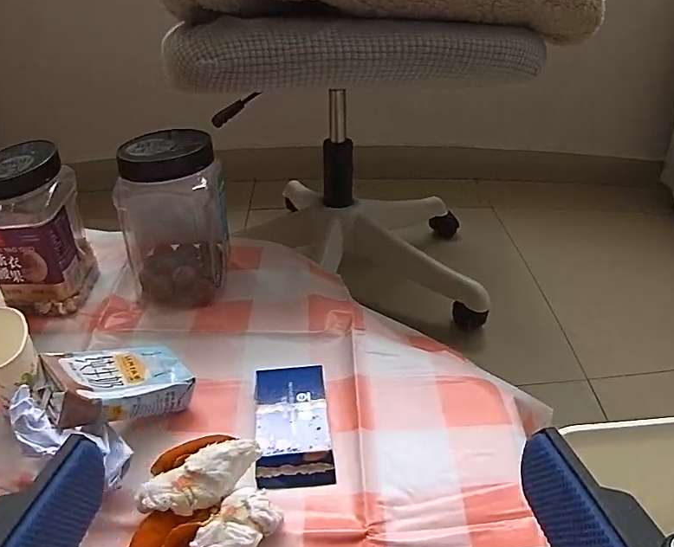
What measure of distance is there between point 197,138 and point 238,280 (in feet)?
0.525

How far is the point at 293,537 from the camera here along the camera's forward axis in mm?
323

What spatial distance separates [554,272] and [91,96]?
120.8 centimetres

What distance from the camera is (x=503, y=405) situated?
42.6cm

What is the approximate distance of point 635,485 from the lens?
0.414 metres

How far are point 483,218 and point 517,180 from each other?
0.928ft

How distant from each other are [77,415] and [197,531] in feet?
0.376

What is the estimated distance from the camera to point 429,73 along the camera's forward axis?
56.0cm

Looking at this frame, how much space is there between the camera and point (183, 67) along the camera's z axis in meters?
0.524

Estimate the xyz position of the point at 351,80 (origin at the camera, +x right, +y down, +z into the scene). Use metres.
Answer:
(0.016, -0.207, 0.547)

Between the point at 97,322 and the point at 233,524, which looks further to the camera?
the point at 97,322

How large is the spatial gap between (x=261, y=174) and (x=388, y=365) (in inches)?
41.18

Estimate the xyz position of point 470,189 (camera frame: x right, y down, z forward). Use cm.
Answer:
(35.6, -22.3, 138.0)

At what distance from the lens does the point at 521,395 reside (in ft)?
1.547

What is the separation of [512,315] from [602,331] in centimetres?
18.1

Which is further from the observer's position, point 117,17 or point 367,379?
point 117,17

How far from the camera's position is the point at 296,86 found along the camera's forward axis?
1.773ft

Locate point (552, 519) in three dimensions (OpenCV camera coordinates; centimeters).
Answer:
(4.3, 4.8, 9.1)

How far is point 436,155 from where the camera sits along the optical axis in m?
1.406

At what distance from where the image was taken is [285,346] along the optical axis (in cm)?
47.8

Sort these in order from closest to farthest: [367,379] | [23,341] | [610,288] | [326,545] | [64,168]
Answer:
[326,545], [23,341], [367,379], [64,168], [610,288]

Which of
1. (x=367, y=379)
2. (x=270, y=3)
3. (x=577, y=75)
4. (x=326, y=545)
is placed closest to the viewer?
(x=326, y=545)

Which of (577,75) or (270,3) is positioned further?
(577,75)
